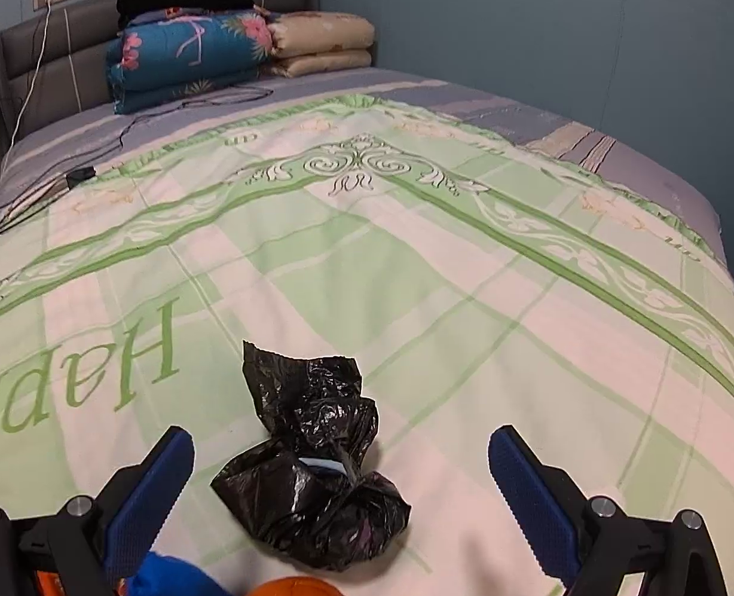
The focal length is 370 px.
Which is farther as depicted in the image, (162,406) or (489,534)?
(162,406)

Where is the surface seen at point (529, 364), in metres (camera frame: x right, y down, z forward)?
(0.114, 0.045, 0.237)

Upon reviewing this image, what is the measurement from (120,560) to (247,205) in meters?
0.382

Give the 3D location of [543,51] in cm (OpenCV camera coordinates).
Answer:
(73.0, -101.6, 112.0)

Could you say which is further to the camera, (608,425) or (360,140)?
(360,140)

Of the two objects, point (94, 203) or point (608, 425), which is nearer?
point (608, 425)

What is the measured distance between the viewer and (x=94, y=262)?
303 millimetres

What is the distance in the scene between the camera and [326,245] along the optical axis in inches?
13.04

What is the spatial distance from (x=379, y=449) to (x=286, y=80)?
1.541m

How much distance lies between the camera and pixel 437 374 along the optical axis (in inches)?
9.08

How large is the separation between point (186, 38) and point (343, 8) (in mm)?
1137

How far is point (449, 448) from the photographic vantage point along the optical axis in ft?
0.628

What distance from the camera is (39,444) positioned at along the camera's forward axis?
0.154 metres

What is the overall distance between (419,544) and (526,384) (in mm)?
128

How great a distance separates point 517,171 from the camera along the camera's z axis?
488 millimetres

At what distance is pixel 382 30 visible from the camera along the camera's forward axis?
157.1cm

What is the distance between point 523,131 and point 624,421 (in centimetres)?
92.6

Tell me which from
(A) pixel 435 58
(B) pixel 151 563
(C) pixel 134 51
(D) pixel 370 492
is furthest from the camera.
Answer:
(A) pixel 435 58

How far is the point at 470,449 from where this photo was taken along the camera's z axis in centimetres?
19.0

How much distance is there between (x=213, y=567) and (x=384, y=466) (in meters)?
0.104

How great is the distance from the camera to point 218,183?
43.5cm

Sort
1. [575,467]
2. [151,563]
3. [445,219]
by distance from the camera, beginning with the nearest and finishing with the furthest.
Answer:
[151,563] < [575,467] < [445,219]

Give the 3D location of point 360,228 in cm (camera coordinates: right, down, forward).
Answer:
(-0.6, -6.8, 35.4)
